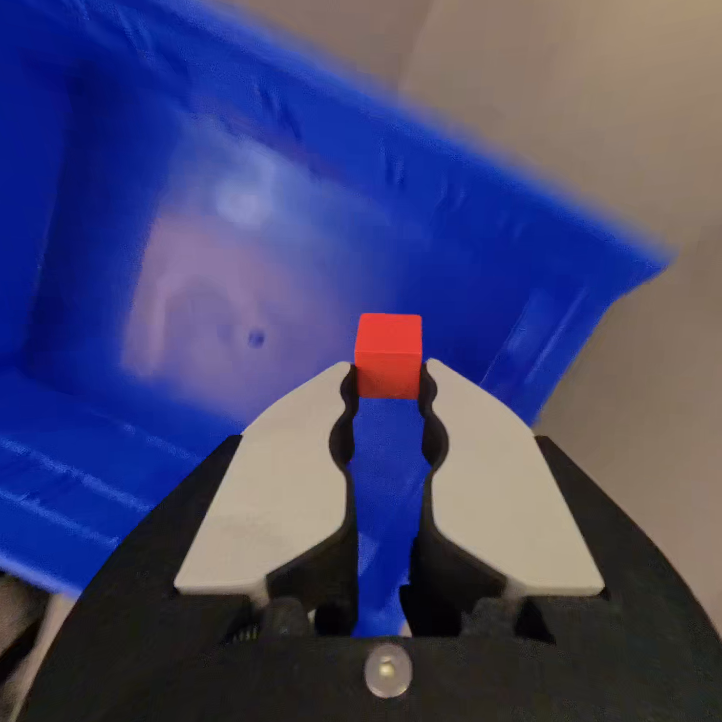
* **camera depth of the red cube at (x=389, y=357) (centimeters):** 12.1
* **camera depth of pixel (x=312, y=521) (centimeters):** 7.1
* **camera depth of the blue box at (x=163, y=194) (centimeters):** 23.5
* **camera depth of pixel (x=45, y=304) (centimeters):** 25.8
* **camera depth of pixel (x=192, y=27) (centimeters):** 12.7
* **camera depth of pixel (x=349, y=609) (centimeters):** 20.8
